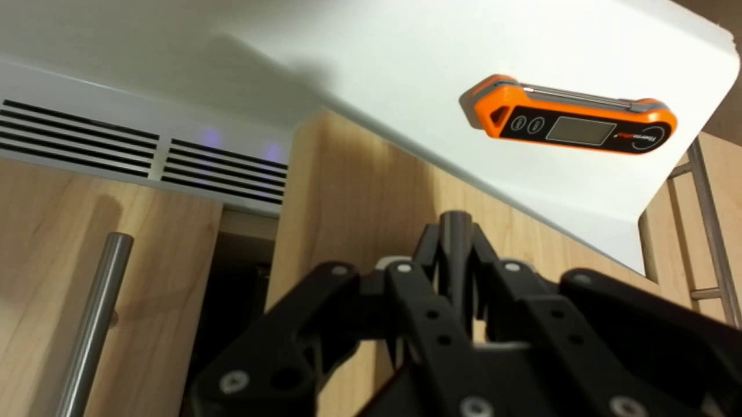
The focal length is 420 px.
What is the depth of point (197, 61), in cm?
26.3
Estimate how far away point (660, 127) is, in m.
0.305
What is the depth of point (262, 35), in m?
0.254
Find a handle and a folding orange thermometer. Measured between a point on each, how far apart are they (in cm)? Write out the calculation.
Handle: pixel (117, 248), depth ≈ 20.7 cm
Folding orange thermometer: pixel (542, 114), depth ≈ 28.8 cm
Gap in the image plane ≈ 25.3 cm
Depth gap = 28.8 - 20.7 = 8.1 cm
Straight-line distance = √(gap in the image plane² + depth gap²) = √(25.3² + 8.1²) = 26.6 cm
